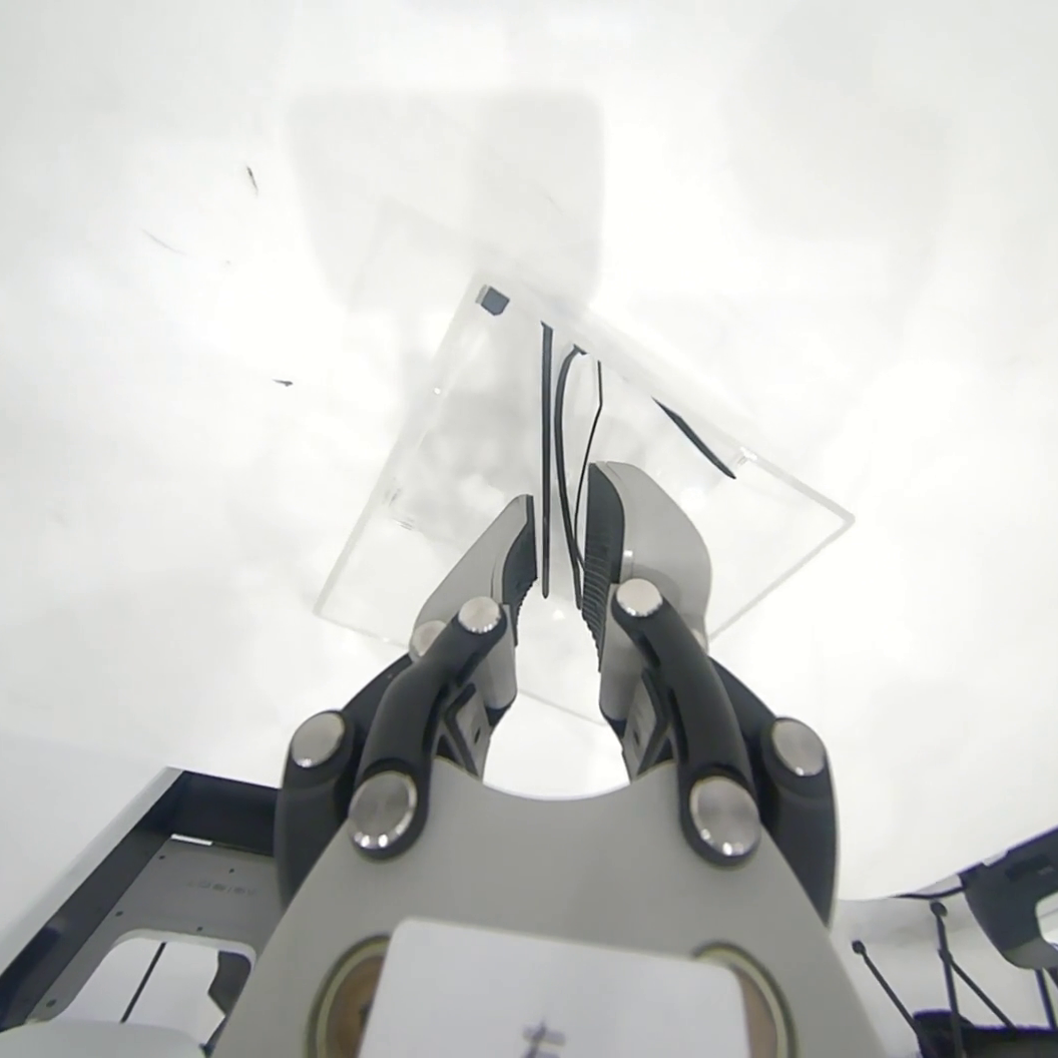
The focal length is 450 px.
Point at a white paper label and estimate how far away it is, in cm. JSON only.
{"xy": [459, 990], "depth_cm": 4.3}
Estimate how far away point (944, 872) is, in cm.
28.8
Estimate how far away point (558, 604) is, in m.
0.173
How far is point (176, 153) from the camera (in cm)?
9.9
